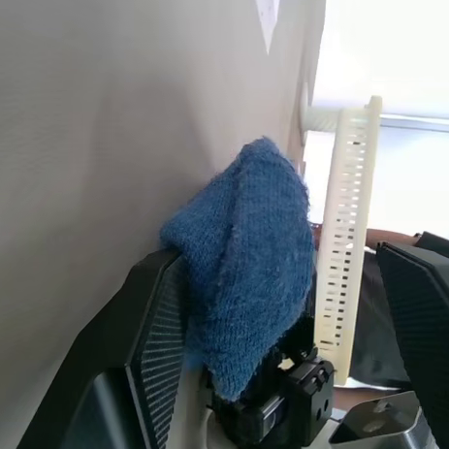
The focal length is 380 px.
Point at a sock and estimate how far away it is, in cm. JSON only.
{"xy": [242, 270], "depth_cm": 9.8}
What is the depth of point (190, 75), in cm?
11.6
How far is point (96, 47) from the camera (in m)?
0.073
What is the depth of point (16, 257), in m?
0.063
